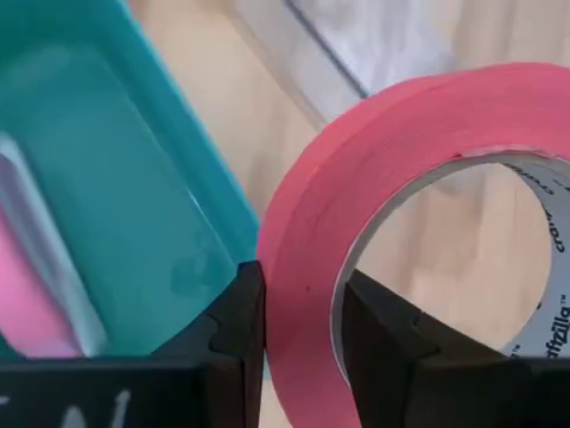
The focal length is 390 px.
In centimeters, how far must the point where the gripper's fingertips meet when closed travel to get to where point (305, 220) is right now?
3.4

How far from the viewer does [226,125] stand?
296mm

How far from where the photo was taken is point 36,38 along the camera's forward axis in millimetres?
259

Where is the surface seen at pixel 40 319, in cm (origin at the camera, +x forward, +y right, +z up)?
(21.2, -14.0, -6.0)

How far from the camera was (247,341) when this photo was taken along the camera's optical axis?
6.5 cm

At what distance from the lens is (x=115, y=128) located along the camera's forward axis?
0.921 ft

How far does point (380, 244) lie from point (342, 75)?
13.7cm

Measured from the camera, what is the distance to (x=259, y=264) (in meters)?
0.105

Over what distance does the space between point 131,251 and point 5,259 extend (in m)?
0.083

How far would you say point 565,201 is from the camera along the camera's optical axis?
0.342 ft

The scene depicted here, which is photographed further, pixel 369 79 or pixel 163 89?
pixel 369 79

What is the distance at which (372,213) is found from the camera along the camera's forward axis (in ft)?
0.286

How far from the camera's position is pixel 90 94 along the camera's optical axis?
0.921 feet

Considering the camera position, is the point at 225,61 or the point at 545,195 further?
the point at 225,61

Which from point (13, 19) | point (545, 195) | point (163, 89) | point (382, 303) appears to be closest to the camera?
point (382, 303)

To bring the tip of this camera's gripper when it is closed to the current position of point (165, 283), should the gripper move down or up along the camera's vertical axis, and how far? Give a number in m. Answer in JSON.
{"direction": "down", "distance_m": 0.030}

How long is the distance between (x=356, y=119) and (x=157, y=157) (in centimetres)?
22.8

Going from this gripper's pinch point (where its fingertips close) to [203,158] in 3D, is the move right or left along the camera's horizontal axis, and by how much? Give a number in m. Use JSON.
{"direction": "left", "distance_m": 0.049}

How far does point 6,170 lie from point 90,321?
11.1 centimetres

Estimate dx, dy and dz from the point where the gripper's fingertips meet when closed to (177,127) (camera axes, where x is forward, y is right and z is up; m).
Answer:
(0.114, -0.068, 0.071)

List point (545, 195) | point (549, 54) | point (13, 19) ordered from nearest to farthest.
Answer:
point (545, 195), point (13, 19), point (549, 54)

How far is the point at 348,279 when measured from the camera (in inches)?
3.73

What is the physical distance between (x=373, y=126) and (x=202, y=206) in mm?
217

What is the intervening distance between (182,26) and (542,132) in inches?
11.24

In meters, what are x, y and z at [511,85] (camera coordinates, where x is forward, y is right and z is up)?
(0.084, 0.048, 0.027)

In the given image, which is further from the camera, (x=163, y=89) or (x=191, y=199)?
(x=191, y=199)

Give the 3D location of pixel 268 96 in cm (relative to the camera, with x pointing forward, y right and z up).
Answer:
(30.3, -1.3, 9.2)
